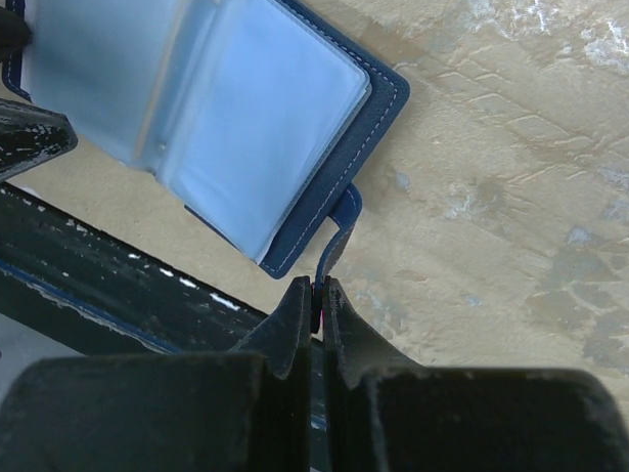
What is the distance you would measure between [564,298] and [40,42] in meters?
0.25

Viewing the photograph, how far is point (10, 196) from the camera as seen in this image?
22.8cm

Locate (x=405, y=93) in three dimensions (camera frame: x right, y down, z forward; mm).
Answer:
(31, -49, 138)

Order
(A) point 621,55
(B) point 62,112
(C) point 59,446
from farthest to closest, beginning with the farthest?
(B) point 62,112 > (A) point 621,55 > (C) point 59,446

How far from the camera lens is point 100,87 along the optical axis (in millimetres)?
167

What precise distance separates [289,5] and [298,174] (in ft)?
0.19

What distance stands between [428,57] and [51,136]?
0.13 meters

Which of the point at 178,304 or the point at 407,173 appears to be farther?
the point at 178,304

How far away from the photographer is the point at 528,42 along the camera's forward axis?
13.2cm

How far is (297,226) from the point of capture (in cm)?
16.7

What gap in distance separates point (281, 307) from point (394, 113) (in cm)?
7.8

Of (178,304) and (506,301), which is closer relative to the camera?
(506,301)

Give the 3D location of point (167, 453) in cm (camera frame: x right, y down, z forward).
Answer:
(-1.1, 1.6, 2.9)

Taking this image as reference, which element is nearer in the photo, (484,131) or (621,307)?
(484,131)

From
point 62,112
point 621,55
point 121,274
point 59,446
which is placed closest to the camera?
point 59,446

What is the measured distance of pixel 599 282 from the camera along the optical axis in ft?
0.56

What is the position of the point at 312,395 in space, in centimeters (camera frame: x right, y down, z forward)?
(0.0, 3.3, 8.3)

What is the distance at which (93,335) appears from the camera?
268mm

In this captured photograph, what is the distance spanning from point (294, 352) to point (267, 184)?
9.2 cm

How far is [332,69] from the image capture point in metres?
0.13

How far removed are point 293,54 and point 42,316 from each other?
251 millimetres

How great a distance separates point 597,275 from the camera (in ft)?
0.55

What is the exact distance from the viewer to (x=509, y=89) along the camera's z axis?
0.462 ft
